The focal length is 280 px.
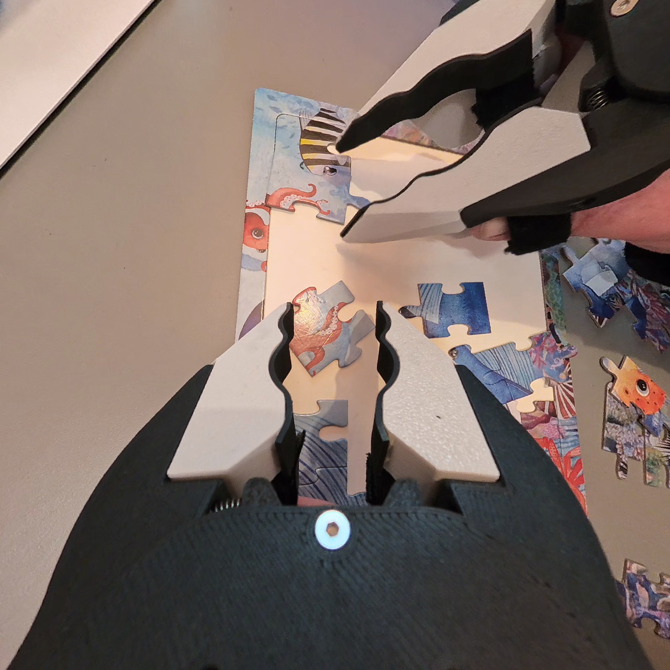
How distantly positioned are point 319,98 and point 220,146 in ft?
0.242

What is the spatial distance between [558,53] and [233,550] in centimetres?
19.4

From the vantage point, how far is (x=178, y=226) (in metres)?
0.148

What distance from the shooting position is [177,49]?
16.4cm

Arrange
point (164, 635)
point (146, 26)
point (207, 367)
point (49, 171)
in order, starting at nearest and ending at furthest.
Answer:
point (164, 635), point (207, 367), point (49, 171), point (146, 26)

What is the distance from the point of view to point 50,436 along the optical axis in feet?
0.400

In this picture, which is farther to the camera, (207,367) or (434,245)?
(434,245)

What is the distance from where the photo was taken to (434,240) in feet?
0.601

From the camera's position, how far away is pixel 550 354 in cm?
18.8

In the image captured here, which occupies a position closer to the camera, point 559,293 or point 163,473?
point 163,473

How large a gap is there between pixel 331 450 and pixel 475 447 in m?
0.094

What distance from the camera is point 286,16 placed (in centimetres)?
18.4

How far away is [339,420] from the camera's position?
151 millimetres

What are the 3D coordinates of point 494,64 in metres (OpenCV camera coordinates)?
(0.063, -0.106, 0.110)

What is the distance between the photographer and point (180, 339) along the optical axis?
14.0 centimetres

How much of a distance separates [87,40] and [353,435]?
0.833ft

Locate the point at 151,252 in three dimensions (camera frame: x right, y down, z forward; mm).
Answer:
(-94, -42, 143)
